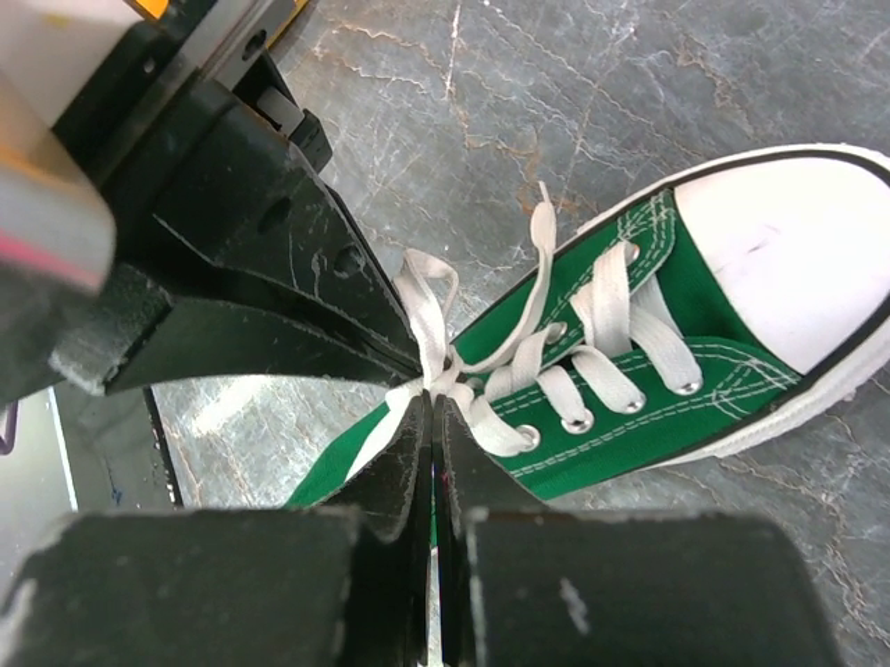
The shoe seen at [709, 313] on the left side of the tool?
No

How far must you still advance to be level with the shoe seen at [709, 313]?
Approximately 2.8 cm

